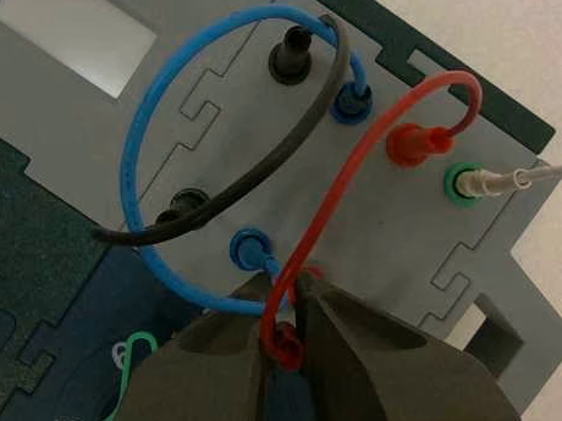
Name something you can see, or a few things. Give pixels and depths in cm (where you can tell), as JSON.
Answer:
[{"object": "red wire", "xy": [350, 165]}, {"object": "blue plug", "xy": [247, 247], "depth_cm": 16.8}, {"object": "grey socket panel", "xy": [230, 140], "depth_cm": 16.8}]

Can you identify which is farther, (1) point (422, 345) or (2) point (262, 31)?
(2) point (262, 31)

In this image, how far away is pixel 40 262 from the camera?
0.169 m

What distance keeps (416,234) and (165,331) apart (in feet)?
0.292

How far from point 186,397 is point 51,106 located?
0.126m

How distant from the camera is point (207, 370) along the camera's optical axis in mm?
82

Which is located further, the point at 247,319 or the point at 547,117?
the point at 547,117

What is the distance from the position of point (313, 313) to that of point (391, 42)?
98 mm

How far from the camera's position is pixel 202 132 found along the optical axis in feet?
0.549

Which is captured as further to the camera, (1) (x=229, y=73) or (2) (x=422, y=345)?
(1) (x=229, y=73)

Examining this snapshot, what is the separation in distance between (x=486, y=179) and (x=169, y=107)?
0.327 ft

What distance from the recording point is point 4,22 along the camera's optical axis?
0.162 meters

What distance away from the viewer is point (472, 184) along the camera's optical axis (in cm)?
16.0

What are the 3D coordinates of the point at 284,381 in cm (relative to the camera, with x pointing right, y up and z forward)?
(0.1, -5.7, 17.6)

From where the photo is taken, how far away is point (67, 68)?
0.165m

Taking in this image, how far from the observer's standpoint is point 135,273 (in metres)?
0.171

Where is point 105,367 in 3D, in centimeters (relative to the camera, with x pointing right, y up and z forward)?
(-5.9, -5.3, 17.3)

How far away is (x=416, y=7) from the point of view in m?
0.251
